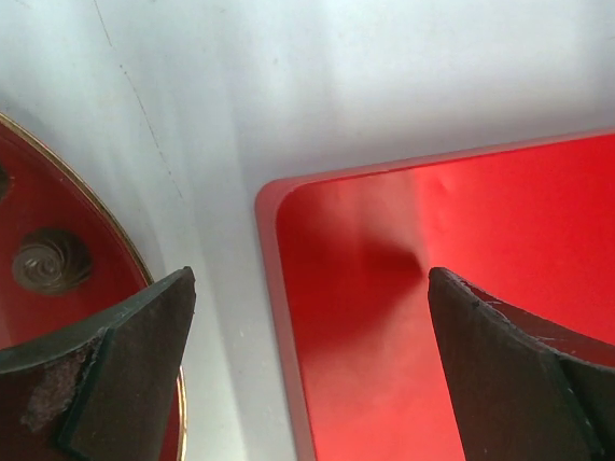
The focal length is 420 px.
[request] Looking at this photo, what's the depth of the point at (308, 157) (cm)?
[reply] I'd say 20.9cm.
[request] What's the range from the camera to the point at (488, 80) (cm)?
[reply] Around 22.8cm.
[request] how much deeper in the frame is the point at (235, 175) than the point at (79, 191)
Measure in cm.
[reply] Estimated 3.4cm.
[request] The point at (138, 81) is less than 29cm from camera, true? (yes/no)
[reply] yes
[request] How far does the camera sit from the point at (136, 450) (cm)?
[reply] The point at (136, 450) sits about 10.3cm away.
